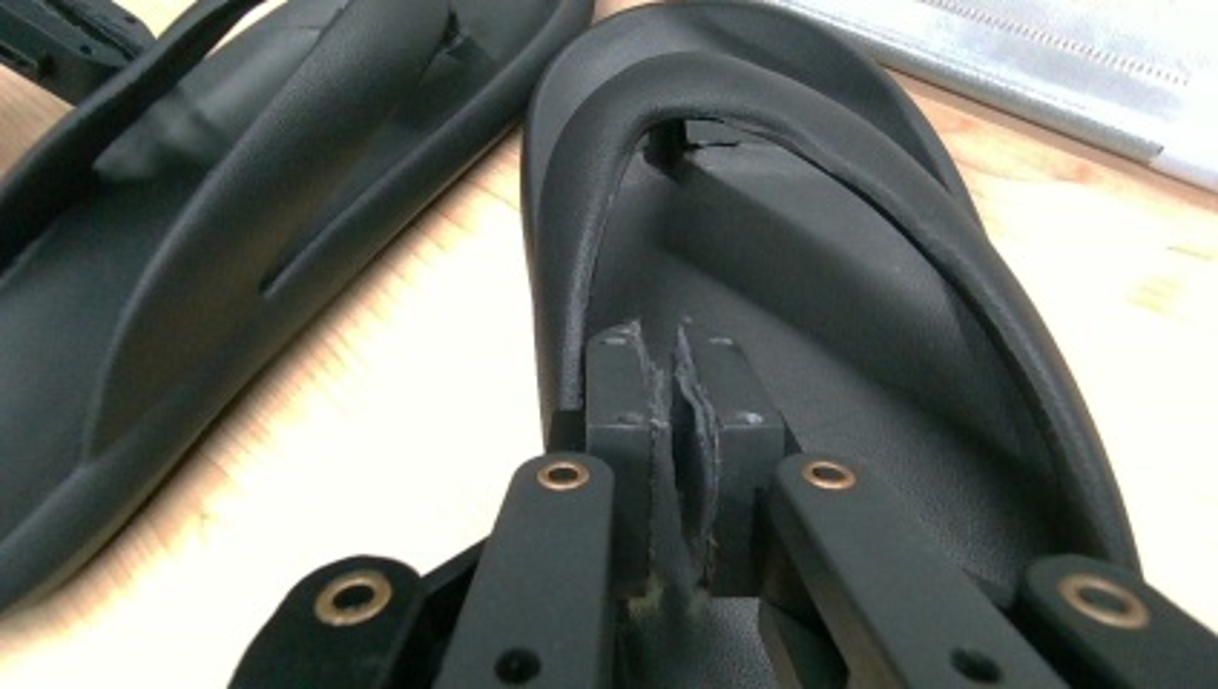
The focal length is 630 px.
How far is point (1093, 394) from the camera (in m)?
0.145
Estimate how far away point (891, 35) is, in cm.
19.3
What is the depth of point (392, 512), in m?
0.163
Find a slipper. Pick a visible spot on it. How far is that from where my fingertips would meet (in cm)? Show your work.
Where the fingertips would meet: at (656, 391), depth ≈ 11.2 cm
Slipper: at (242, 165), depth ≈ 14.5 cm
Forward = object depth − fingertip depth = 14.5 − 11.2 = 3.3 cm
Right of the fingertips ≈ -9.4 cm
Down from the fingertips ≈ -5.1 cm
Distance = √(forward² + right² + down²) = √(3.3² + (-9.4)² + (-5.1)²) = 11.2 cm
